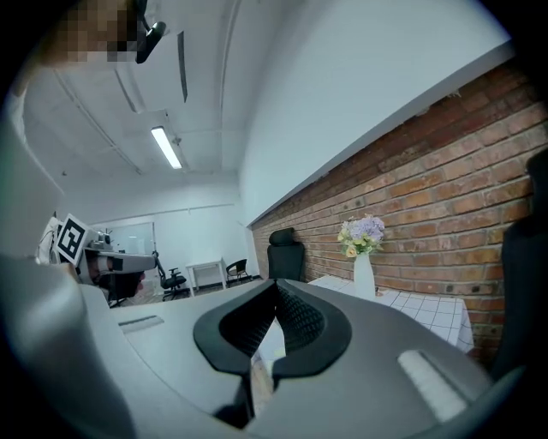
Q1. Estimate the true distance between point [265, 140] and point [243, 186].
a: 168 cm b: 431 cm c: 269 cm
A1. a

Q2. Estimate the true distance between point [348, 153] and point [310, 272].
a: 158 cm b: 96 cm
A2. b

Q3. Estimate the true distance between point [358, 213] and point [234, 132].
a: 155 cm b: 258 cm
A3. b

